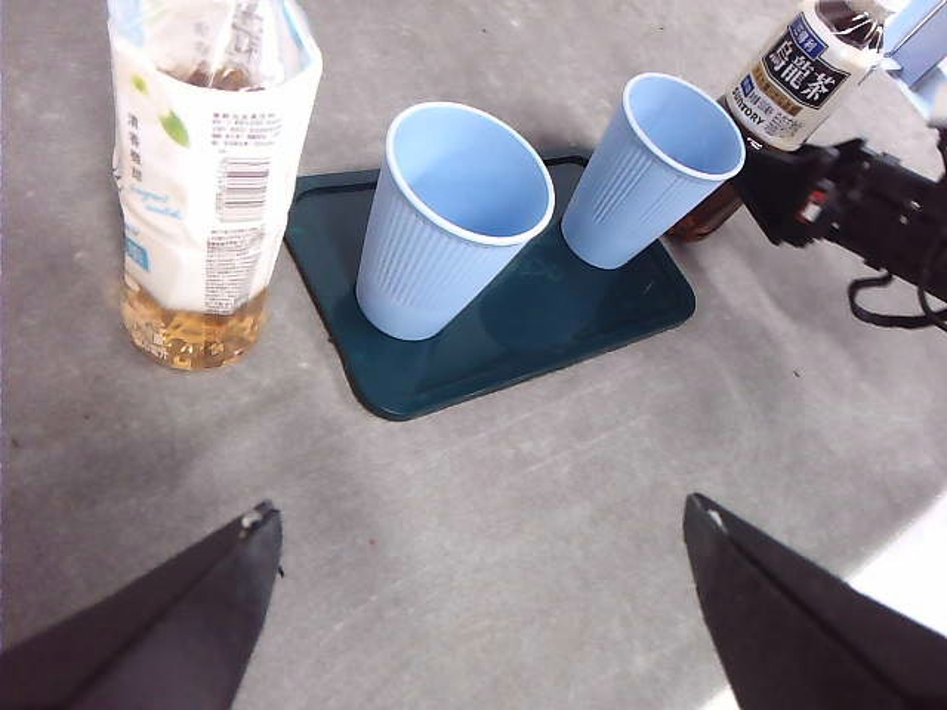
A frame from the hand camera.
Prompt: If x were measured leftward from the right edge, which of the bottle @ (215,74) and the image centre would have the higher x, the object or the centre?
Response: the object

Prompt: Scanning the gripper left-to-right across the camera view, does it line up with the bottle @ (215,74) after or before crossing where it is now?
Response: before

